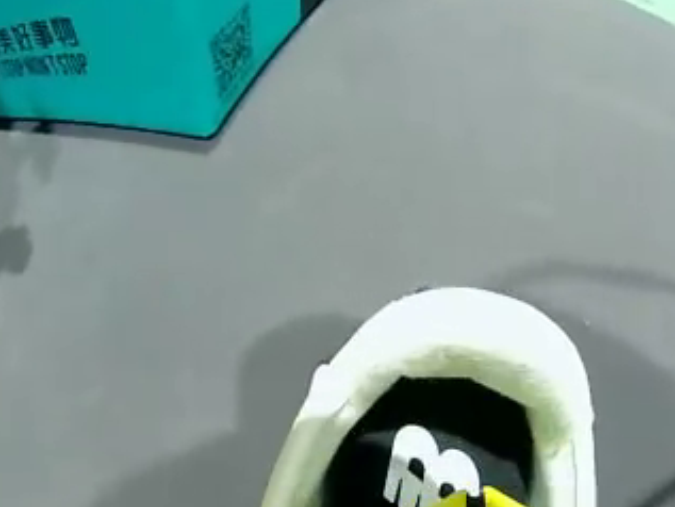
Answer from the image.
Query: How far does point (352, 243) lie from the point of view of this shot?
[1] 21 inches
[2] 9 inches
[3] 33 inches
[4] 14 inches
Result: 2
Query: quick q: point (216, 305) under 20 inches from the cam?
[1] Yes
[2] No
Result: 1
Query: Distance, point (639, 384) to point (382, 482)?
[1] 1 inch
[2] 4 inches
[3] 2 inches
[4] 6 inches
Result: 4
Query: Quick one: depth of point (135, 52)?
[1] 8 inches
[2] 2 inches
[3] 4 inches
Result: 1
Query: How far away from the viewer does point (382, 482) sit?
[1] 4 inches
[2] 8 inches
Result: 1
